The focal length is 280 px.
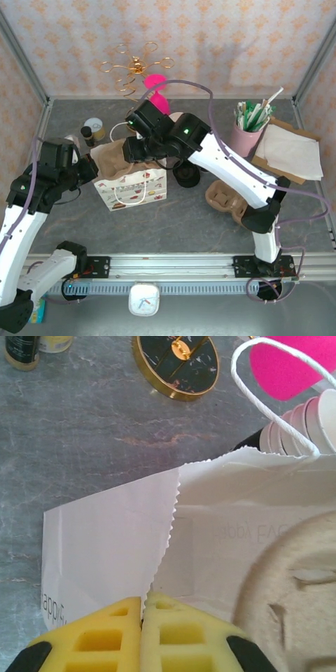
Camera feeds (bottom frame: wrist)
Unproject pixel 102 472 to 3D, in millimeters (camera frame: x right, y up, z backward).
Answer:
(-87, 41, -361)

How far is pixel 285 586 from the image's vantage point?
171 mm

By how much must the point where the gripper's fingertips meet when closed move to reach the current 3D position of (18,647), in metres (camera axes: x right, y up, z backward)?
(-0.152, -0.118, -0.185)

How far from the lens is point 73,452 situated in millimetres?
345

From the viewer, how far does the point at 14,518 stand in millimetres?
297

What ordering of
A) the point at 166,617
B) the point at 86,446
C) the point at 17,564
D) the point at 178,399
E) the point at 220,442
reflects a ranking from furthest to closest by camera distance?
the point at 220,442 > the point at 178,399 > the point at 86,446 > the point at 17,564 > the point at 166,617

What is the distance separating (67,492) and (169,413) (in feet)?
0.68

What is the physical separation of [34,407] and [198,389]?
0.841 ft

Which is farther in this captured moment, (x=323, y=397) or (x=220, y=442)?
(x=220, y=442)

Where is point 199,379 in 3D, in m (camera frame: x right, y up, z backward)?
(0.052, 0.203, -0.456)

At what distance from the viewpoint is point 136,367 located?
0.42m

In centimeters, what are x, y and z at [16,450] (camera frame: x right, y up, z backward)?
(-17.9, 6.4, -31.0)

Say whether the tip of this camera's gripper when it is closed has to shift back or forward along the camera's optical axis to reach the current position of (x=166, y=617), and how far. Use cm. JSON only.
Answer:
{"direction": "back", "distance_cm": 2.1}

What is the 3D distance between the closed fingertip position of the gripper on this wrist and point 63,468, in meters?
0.28

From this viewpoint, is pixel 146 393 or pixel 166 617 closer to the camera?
pixel 166 617

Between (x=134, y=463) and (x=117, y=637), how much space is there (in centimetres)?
33.5

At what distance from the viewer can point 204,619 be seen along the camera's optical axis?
2.84 inches

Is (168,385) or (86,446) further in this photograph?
(168,385)

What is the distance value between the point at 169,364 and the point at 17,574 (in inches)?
14.42

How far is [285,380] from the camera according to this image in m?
0.32

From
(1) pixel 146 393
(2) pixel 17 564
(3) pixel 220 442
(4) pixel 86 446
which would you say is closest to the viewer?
(2) pixel 17 564

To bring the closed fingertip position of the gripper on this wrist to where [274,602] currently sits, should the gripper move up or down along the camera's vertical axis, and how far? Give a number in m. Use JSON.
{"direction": "down", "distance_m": 0.024}

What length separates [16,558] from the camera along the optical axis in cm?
29.1

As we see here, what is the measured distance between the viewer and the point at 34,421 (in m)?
0.33

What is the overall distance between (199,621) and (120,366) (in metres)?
0.41

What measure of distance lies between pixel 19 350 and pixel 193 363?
10.61 inches

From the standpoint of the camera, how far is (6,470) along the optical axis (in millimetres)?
301
